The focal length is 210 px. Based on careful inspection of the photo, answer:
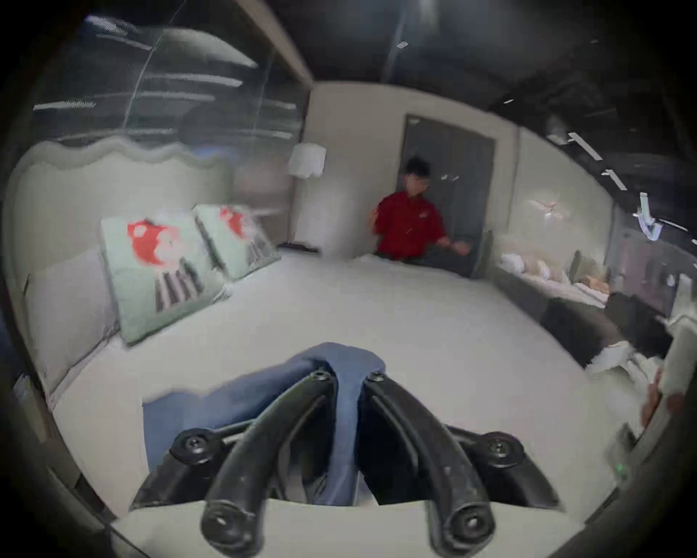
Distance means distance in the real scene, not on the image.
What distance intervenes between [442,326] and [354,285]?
1.427 feet

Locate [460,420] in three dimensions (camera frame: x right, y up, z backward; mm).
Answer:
(228, -287, -317)

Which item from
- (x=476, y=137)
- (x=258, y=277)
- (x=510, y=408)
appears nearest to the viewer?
(x=510, y=408)

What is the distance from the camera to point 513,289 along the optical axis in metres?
1.952

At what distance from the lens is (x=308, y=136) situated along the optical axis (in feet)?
8.025

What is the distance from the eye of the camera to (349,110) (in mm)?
2273

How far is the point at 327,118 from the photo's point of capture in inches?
92.08

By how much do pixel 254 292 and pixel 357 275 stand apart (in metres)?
0.537

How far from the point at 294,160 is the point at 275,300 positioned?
1.788m

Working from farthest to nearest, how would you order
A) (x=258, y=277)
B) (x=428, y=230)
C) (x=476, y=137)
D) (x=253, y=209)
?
(x=476, y=137) → (x=253, y=209) → (x=428, y=230) → (x=258, y=277)

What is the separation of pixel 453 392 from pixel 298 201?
2873 millimetres

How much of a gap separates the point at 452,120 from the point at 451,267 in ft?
7.275

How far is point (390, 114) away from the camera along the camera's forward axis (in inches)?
88.01

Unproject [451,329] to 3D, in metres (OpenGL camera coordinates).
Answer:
(0.366, -0.178, -0.665)

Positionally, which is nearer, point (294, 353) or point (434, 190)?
point (294, 353)

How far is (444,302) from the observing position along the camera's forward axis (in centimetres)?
89.2

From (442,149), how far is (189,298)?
315.7 centimetres

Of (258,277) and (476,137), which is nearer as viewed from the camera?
(258,277)

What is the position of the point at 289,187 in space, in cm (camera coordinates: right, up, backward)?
(-75.2, 116.6, -239.1)

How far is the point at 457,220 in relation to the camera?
262.3 cm

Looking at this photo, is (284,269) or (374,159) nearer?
(284,269)

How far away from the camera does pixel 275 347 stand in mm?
481

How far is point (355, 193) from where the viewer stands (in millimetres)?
2631
